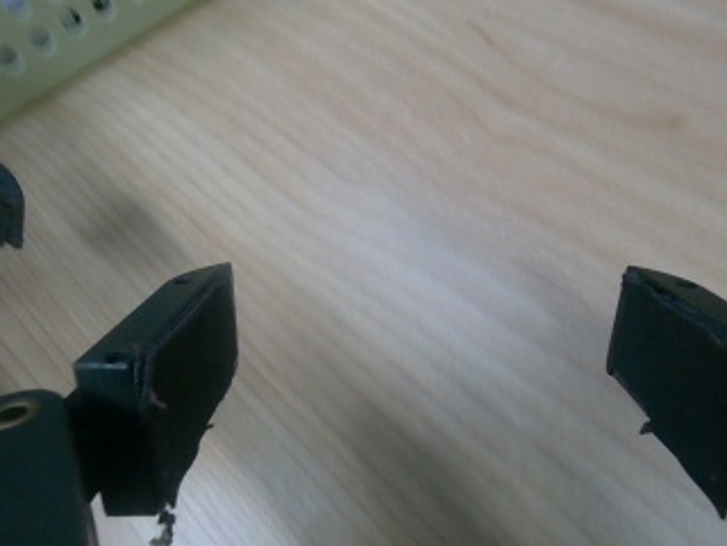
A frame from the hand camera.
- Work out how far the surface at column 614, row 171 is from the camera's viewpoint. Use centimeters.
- 16.8 cm.
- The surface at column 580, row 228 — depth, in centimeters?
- 15.9 cm.
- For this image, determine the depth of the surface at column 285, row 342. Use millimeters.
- 151 mm.
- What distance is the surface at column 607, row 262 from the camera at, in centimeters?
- 15.2 cm.
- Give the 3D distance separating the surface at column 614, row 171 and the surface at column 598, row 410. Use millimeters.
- 85 mm.
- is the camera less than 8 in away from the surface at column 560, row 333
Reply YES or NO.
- YES.
